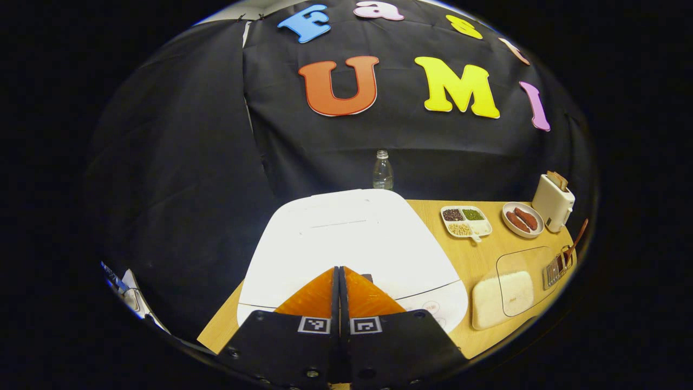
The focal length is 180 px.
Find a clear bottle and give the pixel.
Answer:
(382,170)

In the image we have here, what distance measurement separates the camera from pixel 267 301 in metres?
0.13

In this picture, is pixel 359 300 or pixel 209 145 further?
pixel 209 145

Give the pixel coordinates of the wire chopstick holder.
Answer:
[557, 268]

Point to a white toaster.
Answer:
(553, 203)

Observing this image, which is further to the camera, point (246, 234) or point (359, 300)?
point (246, 234)

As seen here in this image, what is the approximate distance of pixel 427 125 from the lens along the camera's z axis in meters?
0.53

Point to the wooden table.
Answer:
(449,254)

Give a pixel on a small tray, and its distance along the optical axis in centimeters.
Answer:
(466, 221), 41.1 centimeters

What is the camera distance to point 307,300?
91 mm

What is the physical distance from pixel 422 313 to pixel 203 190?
721 mm

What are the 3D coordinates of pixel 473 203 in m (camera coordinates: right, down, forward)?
(0.447, 0.026, 0.488)

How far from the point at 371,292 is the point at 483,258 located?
1.206 ft

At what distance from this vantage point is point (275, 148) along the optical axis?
68.5cm

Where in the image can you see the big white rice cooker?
[352, 244]

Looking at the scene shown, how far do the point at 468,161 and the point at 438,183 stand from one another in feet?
0.55

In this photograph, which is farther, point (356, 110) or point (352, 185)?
point (352, 185)

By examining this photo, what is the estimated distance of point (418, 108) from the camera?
509mm

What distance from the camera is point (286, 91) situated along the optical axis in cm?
54.9

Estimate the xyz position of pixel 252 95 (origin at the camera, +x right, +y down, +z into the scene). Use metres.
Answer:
(-0.406, -0.502, 0.547)

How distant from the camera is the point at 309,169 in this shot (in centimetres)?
70.2

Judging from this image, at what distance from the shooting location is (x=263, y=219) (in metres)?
0.75

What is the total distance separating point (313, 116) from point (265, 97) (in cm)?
25.1
